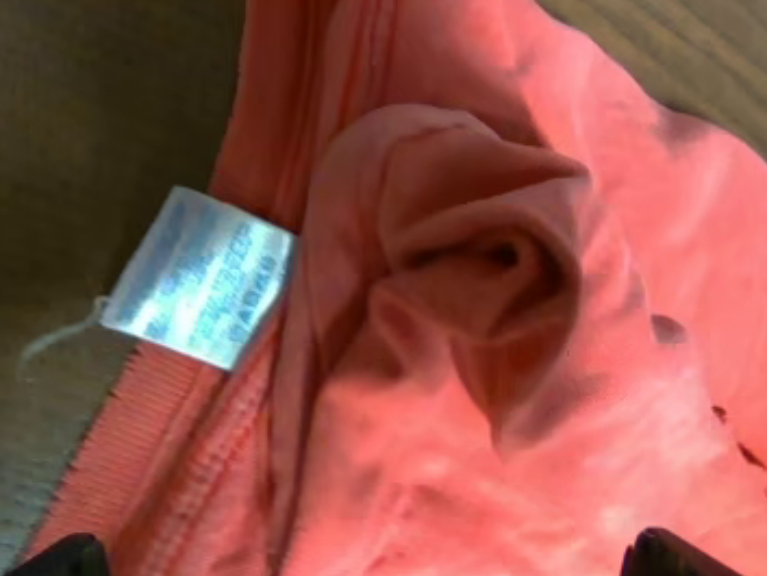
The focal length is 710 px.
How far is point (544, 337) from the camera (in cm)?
14.6
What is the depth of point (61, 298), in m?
0.142
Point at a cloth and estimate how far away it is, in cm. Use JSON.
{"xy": [533, 414], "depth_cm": 15.0}
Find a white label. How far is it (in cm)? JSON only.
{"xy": [200, 283], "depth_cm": 14.3}
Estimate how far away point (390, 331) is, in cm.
15.0
